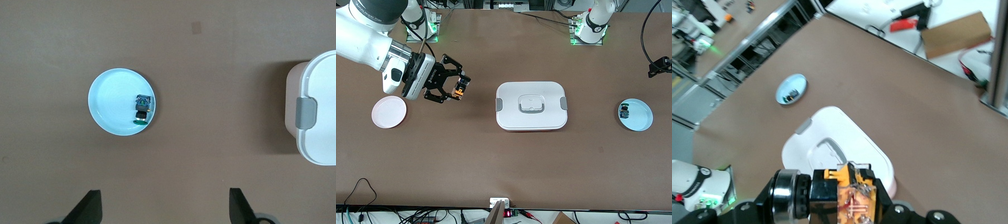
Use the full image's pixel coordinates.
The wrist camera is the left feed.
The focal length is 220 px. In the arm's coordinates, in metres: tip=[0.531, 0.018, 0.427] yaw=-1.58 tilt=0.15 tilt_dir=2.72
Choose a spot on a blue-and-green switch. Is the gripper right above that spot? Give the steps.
Blue-and-green switch: at (143, 108)
Spot straight below the gripper: (186, 97)
Offset right in the picture ≈ -0.113 m
Offset up in the picture ≈ -0.024 m
Picture right, in the arm's axes = (cos(yaw), sin(yaw)) = (cos(-1.58), sin(-1.58)) = (-0.009, -1.000)
Picture up, in the arm's axes = (-sin(yaw), cos(yaw)) = (1.000, -0.009)
Move = offset right · picture right + offset up · picture up = -0.113 · (-0.009, -1.000) + (-0.024) · (1.000, -0.009) = (-0.023, 0.113) m
Goal = tip + move = (0.531, 0.018) + (-0.023, 0.113) = (0.508, 0.131) m
Length of the move = √((-0.023)² + 0.113²) = 0.115 m
Lined up (within 0.02 m)? 0.115 ≥ 0.02, so no
